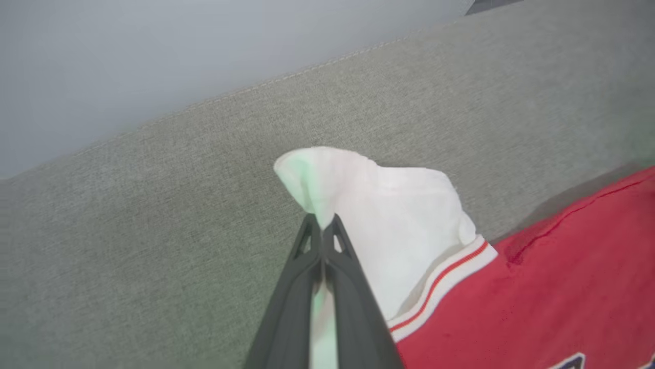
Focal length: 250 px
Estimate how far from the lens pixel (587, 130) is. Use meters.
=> Somewhere near 0.210 m.
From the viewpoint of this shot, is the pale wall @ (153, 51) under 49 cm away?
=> yes
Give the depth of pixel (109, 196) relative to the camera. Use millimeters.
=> It's 175 mm away.
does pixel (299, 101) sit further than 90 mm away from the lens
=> yes
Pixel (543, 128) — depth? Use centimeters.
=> The camera is 20.7 cm from pixel (543, 128).
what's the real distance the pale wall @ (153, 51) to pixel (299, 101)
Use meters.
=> That's roughly 0.186 m.
